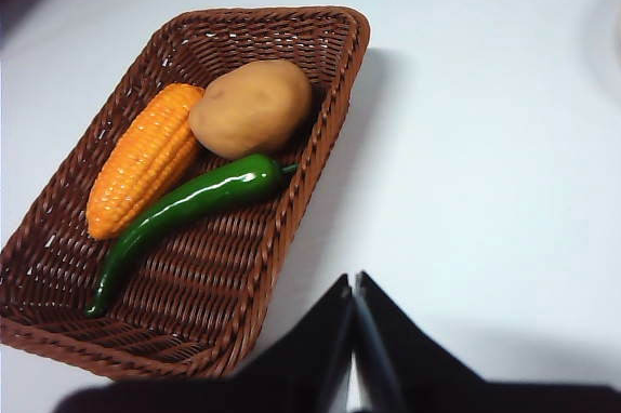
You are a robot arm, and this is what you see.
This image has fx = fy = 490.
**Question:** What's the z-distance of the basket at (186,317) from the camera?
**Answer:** 31.2 cm

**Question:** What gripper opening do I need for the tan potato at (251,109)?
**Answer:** 6.5 cm

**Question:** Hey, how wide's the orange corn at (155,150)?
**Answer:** 4.8 cm

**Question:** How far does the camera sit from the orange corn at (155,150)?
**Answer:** 34.5 cm

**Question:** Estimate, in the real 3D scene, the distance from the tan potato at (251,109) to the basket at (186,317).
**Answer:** 14.2 cm

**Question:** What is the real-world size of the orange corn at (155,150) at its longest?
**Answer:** 13.0 cm

